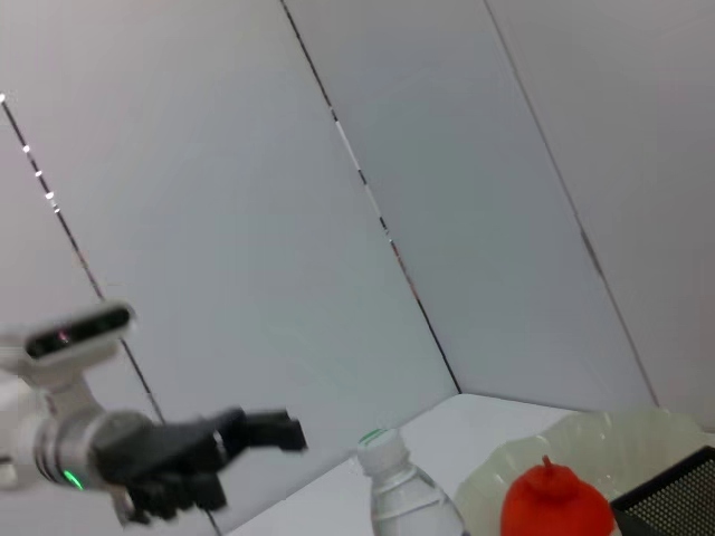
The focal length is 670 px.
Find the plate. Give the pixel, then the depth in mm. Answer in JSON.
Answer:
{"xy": [627, 437], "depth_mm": 600}

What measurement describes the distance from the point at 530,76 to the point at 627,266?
0.197m

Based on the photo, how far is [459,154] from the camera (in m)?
0.781

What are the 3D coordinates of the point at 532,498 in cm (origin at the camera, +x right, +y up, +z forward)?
(12.9, -17.7, 52.5)

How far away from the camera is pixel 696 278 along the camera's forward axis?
564 millimetres

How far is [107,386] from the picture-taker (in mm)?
867

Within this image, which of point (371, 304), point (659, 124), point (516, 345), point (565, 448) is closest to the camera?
point (659, 124)

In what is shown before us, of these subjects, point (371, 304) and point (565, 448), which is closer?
point (565, 448)

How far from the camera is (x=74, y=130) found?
867 mm

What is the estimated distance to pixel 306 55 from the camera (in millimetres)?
995

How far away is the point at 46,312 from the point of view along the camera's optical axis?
33.18 inches

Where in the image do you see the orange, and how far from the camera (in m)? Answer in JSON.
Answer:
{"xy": [552, 504], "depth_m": 0.517}

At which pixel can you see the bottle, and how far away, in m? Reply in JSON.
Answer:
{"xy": [397, 487], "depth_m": 0.432}

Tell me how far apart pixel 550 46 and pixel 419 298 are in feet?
1.657

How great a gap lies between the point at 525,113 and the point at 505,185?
0.096 meters

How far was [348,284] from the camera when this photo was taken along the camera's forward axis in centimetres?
99.7

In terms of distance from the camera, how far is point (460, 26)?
68.8cm

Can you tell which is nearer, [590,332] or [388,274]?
[590,332]

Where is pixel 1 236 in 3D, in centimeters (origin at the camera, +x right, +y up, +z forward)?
(-44.1, 4.0, 83.0)

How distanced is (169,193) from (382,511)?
602 millimetres
